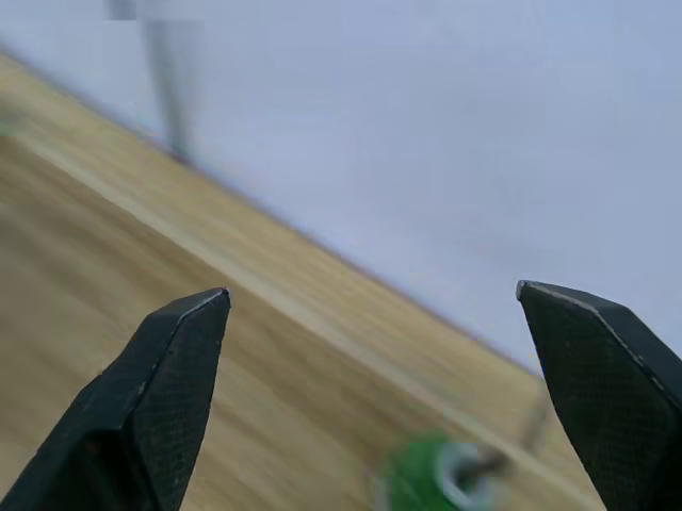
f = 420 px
How far does the spot at column 174, row 314 lie from the point of view of this shot?
3.0 in.
Is the camera closer to the spot at column 162, row 393 than to the spot at column 96, row 300?
Yes.
Compare the spot at column 655, row 357 with the spot at column 536, row 285: which one is closer to the camera?
The spot at column 655, row 357.
Please tell me the depth of the spot at column 604, row 306 as seen from the camera.
3.0 in.
If I'm looking through this camera, how far away is the spot at column 314, row 257?
11.2 in.
